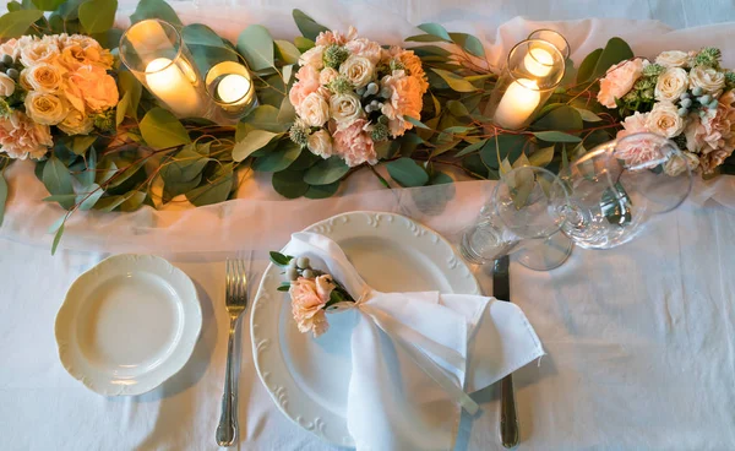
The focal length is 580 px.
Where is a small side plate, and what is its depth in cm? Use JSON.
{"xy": [128, 325], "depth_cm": 62.5}
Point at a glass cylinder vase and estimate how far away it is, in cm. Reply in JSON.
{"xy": [164, 68], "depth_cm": 58.2}
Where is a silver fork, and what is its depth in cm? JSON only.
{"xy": [234, 313], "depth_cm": 62.9}
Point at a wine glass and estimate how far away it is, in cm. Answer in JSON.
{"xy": [624, 189], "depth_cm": 59.0}
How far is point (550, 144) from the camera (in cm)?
64.7
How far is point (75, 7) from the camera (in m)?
0.656
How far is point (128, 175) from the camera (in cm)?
65.0
